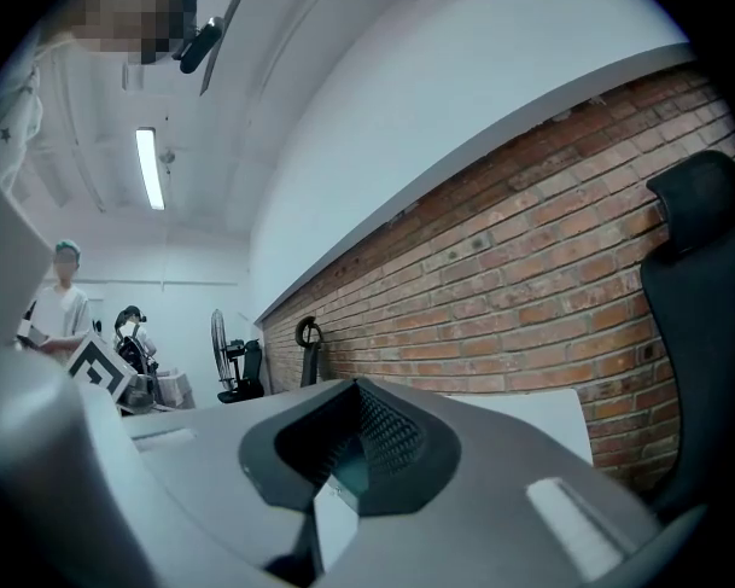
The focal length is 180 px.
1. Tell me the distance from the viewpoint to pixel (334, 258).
Approximately 93.9 cm.
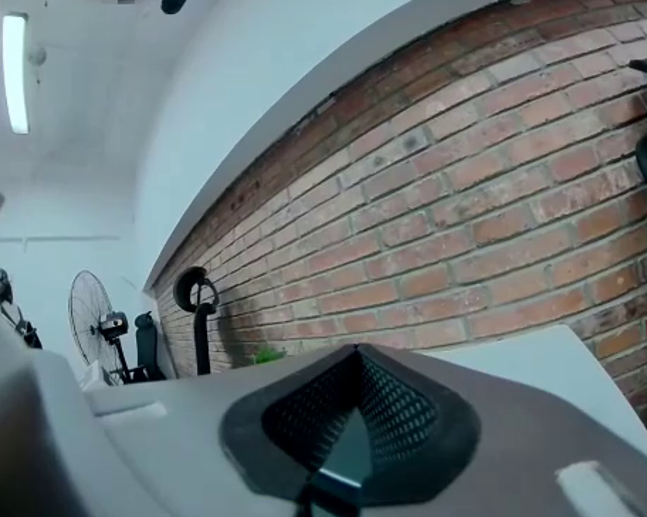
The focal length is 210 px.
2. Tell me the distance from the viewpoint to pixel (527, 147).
Approximately 24.9 cm.
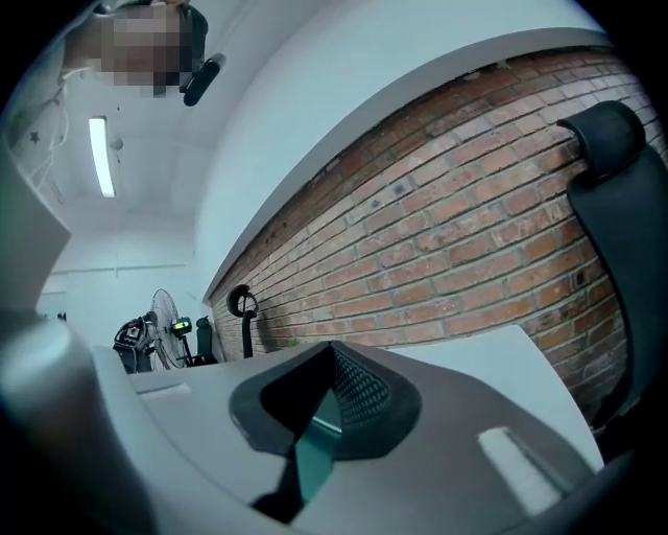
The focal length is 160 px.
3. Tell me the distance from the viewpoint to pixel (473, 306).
Approximately 31.0 cm.
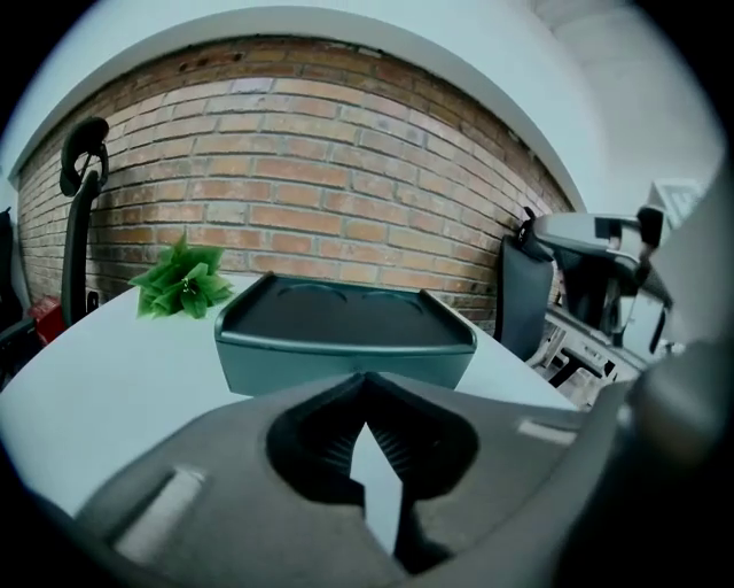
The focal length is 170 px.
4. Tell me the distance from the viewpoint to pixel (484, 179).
Approximately 46.3 cm.
